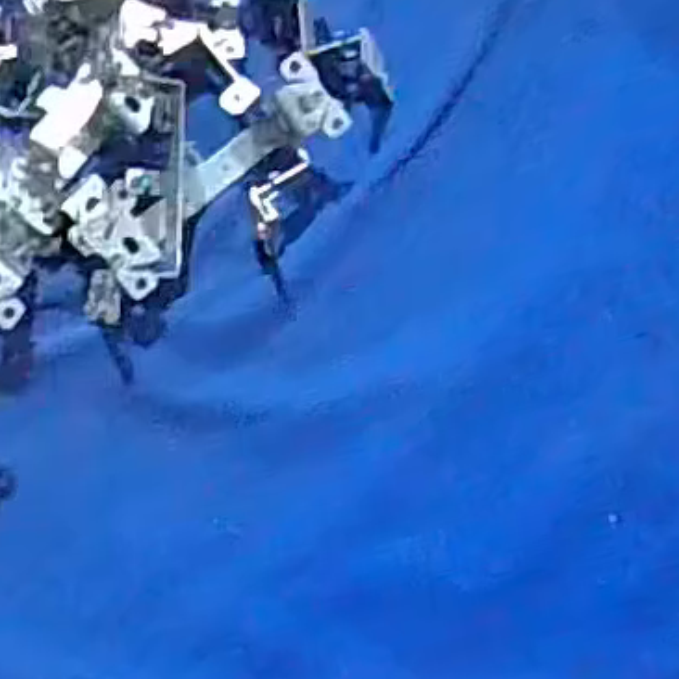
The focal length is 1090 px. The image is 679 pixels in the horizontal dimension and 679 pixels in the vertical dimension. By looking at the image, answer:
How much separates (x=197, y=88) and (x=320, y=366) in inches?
4.62

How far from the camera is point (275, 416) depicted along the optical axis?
1.382 feet

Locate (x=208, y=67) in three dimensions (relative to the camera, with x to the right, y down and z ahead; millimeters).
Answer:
(-51, -104, 436)

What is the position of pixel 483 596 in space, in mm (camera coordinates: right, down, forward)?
(55, 98, 409)

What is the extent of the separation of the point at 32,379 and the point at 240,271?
87 mm

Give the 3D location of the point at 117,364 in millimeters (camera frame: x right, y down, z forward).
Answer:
(-82, 10, 408)

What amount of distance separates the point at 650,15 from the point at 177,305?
0.732ft

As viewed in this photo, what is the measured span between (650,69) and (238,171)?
171 mm

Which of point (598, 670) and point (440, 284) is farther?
point (440, 284)

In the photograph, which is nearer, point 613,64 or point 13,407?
point 13,407

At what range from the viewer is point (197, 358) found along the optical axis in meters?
0.414

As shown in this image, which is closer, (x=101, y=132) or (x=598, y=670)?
(x=598, y=670)

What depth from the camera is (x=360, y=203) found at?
43.5cm

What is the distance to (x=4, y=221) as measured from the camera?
1.337 ft

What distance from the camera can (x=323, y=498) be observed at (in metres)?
0.417

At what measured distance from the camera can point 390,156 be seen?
0.436 meters

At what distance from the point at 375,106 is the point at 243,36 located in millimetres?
65

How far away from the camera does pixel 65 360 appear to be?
407 millimetres

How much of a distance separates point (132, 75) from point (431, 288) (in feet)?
0.448

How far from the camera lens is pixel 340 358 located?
429 mm

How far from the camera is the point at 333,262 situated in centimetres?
43.1
